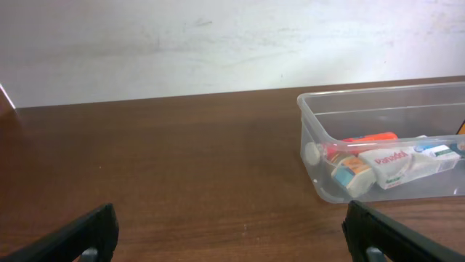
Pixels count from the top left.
Operator: Lateral offset direction of the container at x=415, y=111 relative to the TCP: left or right?
[a] right
[b] left
Robot: a
Operator: How far is it, along the gripper's heading, from the fingertips to the container?
[a] 26 cm
[b] 47 cm
Robot: a
